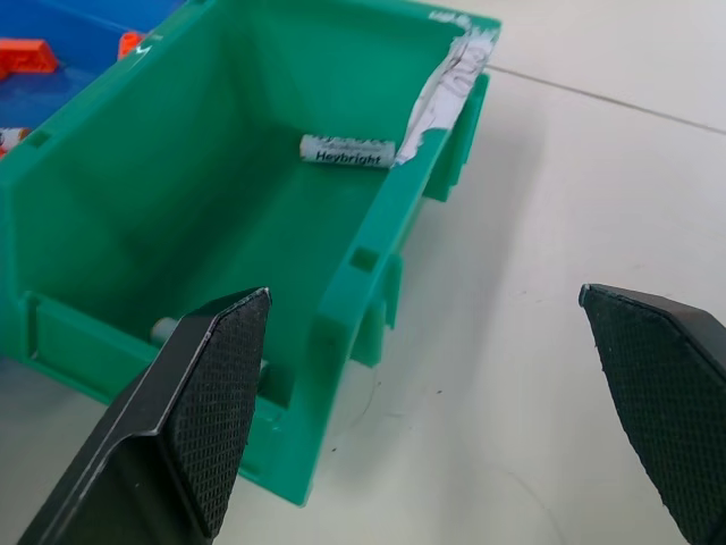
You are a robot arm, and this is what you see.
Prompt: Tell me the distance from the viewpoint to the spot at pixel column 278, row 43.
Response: About 8.3 in

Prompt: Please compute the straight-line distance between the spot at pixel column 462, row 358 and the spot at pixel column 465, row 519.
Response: About 2.3 in

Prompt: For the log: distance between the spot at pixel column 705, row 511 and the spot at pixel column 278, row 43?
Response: About 8.7 in

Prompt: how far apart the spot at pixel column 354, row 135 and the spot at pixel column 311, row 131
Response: About 1.0 in

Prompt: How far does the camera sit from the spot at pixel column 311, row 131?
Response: About 9.4 in

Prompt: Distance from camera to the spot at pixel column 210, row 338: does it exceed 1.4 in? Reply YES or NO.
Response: YES

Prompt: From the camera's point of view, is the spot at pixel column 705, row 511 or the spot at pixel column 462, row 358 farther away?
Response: The spot at pixel column 462, row 358

